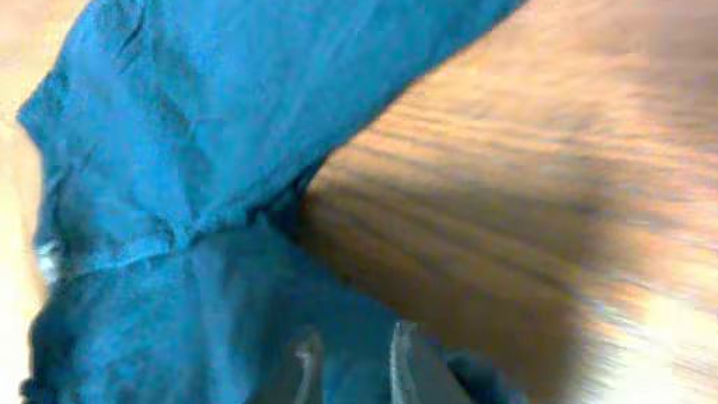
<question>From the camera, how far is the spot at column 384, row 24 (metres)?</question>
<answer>Somewhere near 0.267 m.</answer>
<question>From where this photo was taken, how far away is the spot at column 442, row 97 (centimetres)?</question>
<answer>The depth is 25.1 cm.</answer>
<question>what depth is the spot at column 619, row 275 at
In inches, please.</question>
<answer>7.9 in, roughly.</answer>
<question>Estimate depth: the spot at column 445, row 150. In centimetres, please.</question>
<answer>Around 24.8 cm.</answer>
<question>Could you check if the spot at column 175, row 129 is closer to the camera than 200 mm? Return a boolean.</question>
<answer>False</answer>
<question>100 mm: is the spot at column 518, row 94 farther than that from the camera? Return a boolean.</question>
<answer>True</answer>
